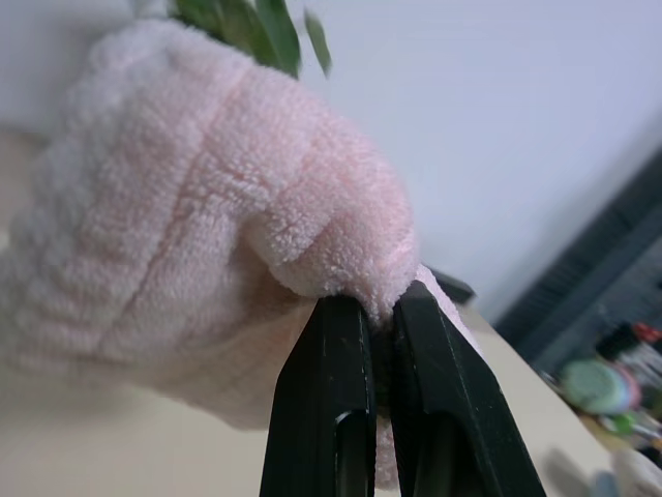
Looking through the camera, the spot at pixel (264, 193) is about 6.9 centimeters away.
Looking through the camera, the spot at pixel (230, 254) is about 7.6 centimeters away.
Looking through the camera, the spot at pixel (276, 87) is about 6.9 centimeters away.
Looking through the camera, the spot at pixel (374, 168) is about 7.5 centimeters away.
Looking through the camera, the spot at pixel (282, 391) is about 6.4 centimeters away.
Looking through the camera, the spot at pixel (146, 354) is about 8.6 centimeters away.
